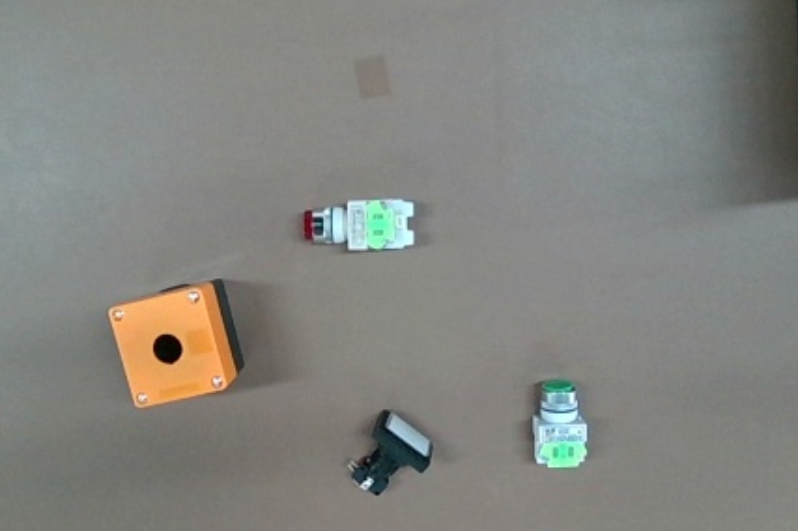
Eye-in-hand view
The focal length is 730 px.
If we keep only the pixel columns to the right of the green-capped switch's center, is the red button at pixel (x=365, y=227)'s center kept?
no

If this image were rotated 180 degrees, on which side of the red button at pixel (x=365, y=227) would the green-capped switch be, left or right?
left

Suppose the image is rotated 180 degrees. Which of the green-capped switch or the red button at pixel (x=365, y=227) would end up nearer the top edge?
the green-capped switch

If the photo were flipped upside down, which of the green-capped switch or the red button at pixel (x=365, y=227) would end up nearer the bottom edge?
the red button

